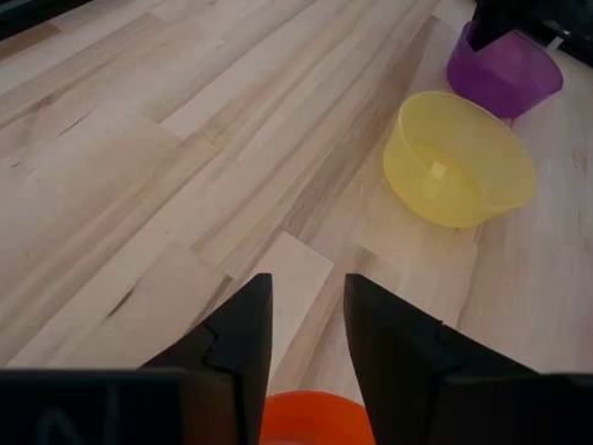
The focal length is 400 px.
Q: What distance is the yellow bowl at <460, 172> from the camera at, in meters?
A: 0.355 m
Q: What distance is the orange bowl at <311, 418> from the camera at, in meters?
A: 0.210 m
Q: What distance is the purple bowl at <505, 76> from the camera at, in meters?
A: 0.414 m
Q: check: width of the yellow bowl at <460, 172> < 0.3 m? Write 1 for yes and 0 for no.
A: 1
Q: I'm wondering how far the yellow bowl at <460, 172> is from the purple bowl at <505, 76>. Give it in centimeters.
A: 14.5 cm
